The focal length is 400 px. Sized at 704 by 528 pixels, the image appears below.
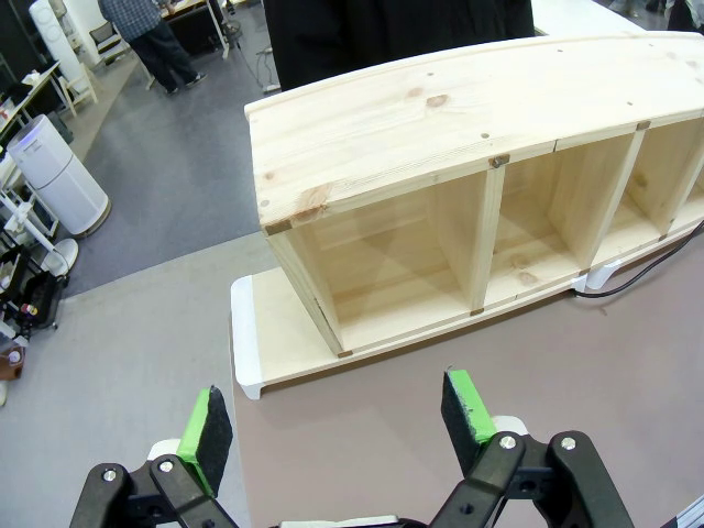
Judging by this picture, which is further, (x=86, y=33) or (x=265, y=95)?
(x=86, y=33)

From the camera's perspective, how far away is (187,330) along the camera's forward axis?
1.705 meters

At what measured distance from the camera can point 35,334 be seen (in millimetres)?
1891

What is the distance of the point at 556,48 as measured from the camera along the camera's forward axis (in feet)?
1.296

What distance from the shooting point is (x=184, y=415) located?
1469mm

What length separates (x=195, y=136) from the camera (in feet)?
8.801

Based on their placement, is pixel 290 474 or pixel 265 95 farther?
pixel 265 95

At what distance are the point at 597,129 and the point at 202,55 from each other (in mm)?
4556

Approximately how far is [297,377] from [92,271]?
2.125 metres

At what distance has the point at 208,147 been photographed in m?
2.539

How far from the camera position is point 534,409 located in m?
0.495

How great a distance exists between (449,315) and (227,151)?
2.312 meters

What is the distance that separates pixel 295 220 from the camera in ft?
1.035

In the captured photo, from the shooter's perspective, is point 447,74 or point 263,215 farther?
point 447,74

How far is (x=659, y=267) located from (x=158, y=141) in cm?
319.4

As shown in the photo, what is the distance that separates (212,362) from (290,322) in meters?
1.160

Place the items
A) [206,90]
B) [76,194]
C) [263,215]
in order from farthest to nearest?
1. [206,90]
2. [76,194]
3. [263,215]

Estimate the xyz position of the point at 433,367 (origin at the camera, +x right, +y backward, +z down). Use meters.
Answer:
(0.120, -0.561, 0.143)

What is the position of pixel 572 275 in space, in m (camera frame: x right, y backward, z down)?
(0.326, -0.527, 0.008)

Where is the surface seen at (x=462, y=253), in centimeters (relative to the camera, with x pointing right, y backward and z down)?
(13.9, -48.8, -2.1)

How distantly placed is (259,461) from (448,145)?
0.487 m

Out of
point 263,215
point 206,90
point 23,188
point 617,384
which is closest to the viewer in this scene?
point 263,215

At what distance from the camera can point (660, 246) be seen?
0.541 meters
